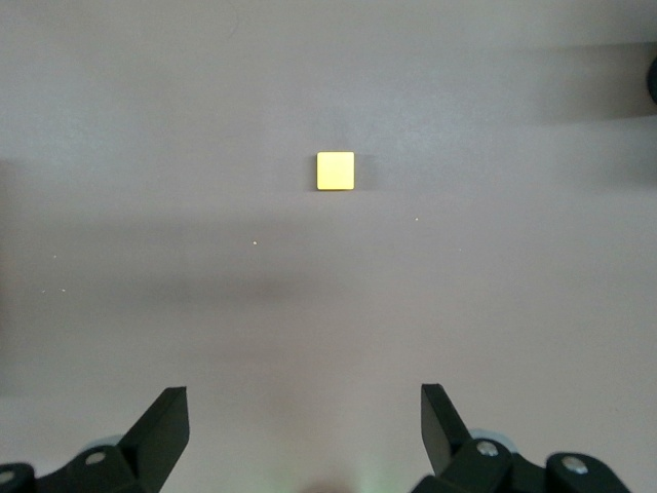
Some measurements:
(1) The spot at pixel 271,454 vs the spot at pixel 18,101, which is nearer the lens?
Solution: the spot at pixel 18,101
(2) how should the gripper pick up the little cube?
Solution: pinch it gently by opposite sides
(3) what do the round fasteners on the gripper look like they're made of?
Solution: they look like they're made of metal.
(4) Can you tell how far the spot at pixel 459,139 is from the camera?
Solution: 56.8cm
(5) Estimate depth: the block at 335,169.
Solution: 54.7cm
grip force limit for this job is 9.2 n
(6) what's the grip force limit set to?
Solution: the grip force limit is 9.2 n.
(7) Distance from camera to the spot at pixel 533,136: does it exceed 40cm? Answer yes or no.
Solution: yes
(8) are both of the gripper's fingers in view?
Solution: yes, both fingers show along the bottom edge.
